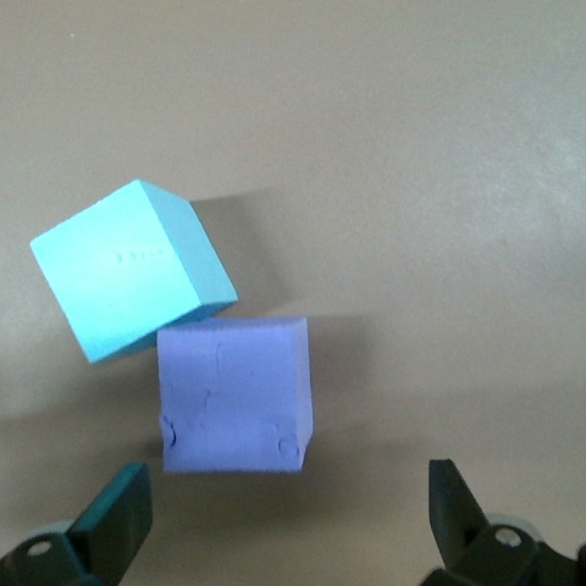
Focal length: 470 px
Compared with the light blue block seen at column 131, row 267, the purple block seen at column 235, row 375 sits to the right in the photo.
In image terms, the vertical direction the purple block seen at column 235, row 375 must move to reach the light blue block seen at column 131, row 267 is up.
